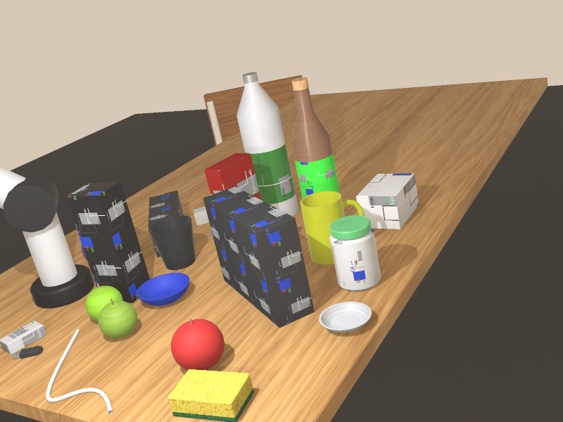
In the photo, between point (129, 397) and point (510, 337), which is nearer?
point (129, 397)

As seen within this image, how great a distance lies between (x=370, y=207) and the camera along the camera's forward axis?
4.136ft

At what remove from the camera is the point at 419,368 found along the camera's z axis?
216.3 cm

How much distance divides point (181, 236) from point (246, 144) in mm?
248

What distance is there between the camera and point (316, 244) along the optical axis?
1167 millimetres

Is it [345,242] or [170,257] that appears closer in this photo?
[345,242]

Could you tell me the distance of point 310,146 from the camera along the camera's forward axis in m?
1.24

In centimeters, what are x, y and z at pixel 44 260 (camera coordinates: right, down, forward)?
(-43.8, 9.2, 121.5)

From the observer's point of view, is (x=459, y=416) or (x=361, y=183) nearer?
(x=361, y=183)

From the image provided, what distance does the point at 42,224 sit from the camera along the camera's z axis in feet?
3.87

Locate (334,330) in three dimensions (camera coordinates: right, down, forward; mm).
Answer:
(76, 172, 946)

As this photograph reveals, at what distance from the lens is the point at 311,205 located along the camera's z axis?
120.2 centimetres

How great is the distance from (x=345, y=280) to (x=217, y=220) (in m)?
0.24

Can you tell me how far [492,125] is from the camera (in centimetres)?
172.6

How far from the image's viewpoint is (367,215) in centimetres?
127.2

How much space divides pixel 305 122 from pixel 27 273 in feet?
2.25

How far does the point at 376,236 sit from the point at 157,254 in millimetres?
451
